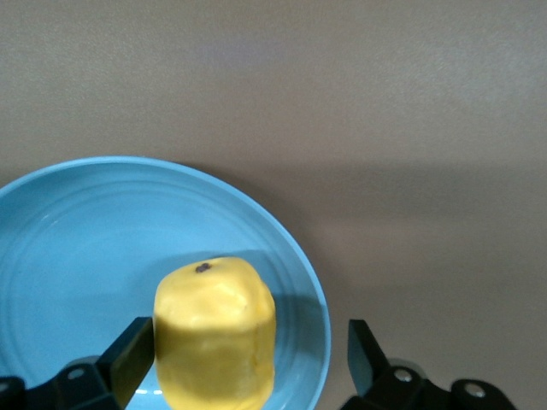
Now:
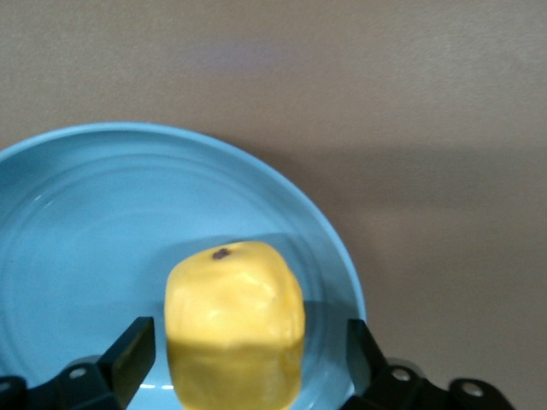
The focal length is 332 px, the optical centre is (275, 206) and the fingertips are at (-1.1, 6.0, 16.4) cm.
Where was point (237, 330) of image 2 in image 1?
[213, 333]
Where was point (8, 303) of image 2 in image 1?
[14, 307]
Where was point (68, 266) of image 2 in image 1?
[70, 275]
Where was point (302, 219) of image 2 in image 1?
[276, 238]
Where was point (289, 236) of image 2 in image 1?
[264, 252]
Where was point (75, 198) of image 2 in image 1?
[78, 217]
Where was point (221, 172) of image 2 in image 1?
[206, 197]
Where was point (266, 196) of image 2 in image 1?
[245, 217]
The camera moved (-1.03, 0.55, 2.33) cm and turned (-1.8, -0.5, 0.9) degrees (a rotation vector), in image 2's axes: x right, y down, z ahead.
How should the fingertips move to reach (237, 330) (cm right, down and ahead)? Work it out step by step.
Same point in image 1: (213, 333)
Lens distortion: small
Without the rotation = (213, 333) rotated by (1.8, 0.5, -0.9) degrees = (219, 322)
Parallax in x = 219 − 237 = -18 px
Pixels from centre = 219 − 275 = -56 px
Depth = (focal length × move right − pixels from centre × move ahead) / parallax = (332 × (-1.03) − (-56) × 2.33) / (-18) = (-341.96 − (-130.48)) / (-18) = -211.48 / (-18) = 11.7 cm
Right of the camera = (x − centre x) × depth / focal length = (237 − 275) × 11.7 / 332 = -1.3 cm
Down from the camera = (y − centre y) × depth / focal length = (330 − 206) × 11.7 / 332 = 4.4 cm
Offset = (right, down, depth) − fingertips = (-1.3, 4.4, 11.7) − (-1.1, 6.0, 16.4) = (-0.2, -1.6, -4.7) cm
Between the fingers? no
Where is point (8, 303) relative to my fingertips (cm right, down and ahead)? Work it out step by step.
Same point in image 1: (14, 307)
Lens distortion: small
Without the rotation = (14, 307) rotated by (1.8, 0.5, -0.9) degrees = (23, 299)
Parallax in x = 23 − 8 = 15 px
Pixels from centre = 23 − 275 = -252 px
Depth = (focal length × move right − pixels from centre × move ahead) / parallax = (332 × (-1.03) − (-252) × 2.33) / 15 = (-341.96 − (-587.16)) / 15 = 245.2 / 15 = 16.3 cm
Right of the camera ≈ -13.3 cm
Down from the camera ≈ 4.8 cm
Offset = (right, down, depth) − fingertips = (-13.3, 4.8, 16.3) − (-1.1, 6.0, 16.4) = (-12.2, -1.2, -0.1) cm
Between the fingers? no
